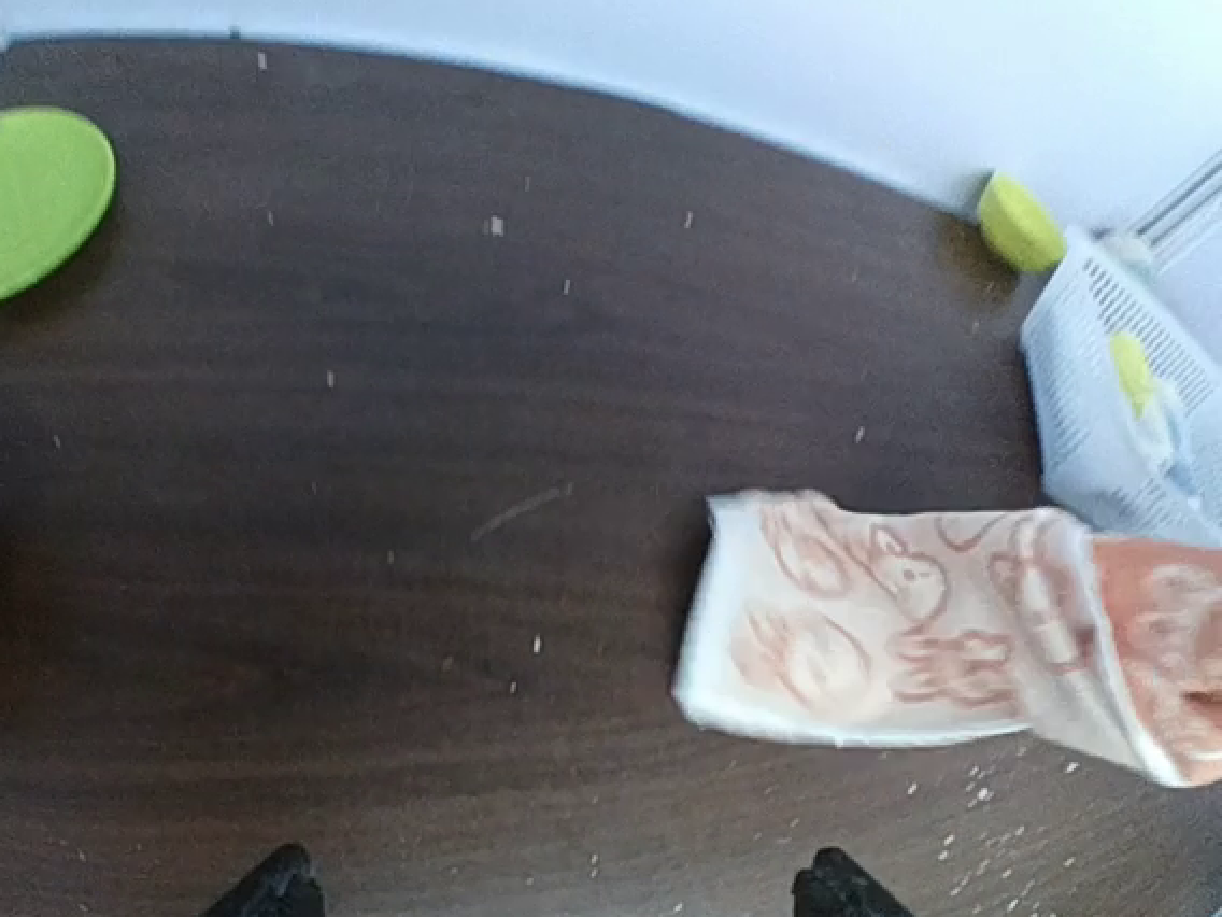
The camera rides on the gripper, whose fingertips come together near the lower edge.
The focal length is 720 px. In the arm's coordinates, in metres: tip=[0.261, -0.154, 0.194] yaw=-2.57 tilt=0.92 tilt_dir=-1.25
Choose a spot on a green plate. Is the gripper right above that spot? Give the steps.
Green plate: pixel (5, 199)
Going straight down, the gripper lands at: (404, 856)
Gap right in the image ≈ -0.260 m
Gap up in the image ≈ 0.282 m
Image right, in the arm's axes = (cos(yaw), sin(yaw)) = (cos(-2.57), sin(-2.57)) = (-0.841, -0.541)
Image up, in the arm's axes = (-sin(yaw), cos(yaw)) = (0.541, -0.841)
Move = gap right * image right + gap up * image up = -0.260 * (-0.841, -0.541) + 0.282 * (0.541, -0.841) = (0.371, -0.097) m
Target = tip + move = (0.261, -0.154) + (0.371, -0.097) = (0.632, -0.251) m
Distance to move = sqrt(0.371^2 + (-0.097)^2) = 0.383 m
Lined up (within 0.02 m)? 0.383 >= 0.02, so no
